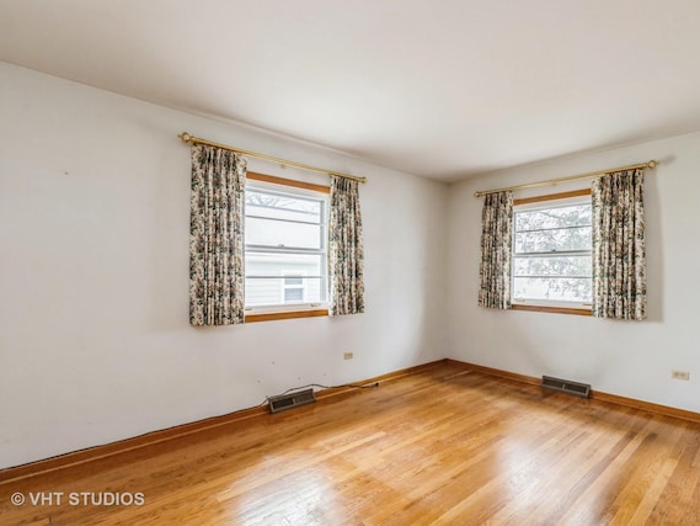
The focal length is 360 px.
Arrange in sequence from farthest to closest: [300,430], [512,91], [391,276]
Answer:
[391,276]
[300,430]
[512,91]

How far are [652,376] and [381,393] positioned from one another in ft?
8.94

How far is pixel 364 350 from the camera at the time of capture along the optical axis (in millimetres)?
4289

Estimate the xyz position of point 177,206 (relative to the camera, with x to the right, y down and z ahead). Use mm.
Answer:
(-1432, -473, 3023)

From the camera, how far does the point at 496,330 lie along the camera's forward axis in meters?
4.66

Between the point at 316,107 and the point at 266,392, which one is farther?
the point at 266,392

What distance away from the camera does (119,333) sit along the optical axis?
274cm

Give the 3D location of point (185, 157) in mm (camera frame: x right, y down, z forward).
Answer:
(-1387, -895, 3059)

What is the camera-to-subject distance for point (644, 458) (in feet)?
8.25

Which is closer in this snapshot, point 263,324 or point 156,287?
point 156,287

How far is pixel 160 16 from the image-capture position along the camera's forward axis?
1888 mm

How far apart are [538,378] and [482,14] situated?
13.1 ft

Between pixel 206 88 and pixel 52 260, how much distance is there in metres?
1.60

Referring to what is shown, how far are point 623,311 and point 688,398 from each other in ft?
3.03

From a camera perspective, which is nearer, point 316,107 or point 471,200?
point 316,107

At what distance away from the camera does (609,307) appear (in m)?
3.59

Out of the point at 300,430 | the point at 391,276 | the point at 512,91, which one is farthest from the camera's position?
the point at 391,276

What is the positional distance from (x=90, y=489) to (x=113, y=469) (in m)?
0.22

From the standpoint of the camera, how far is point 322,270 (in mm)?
4012

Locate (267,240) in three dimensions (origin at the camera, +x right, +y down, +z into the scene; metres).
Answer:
(-0.81, -0.22, 3.57)

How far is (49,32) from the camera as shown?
2.06 metres

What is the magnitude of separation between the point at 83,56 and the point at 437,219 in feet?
13.8

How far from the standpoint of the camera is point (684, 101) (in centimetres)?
261
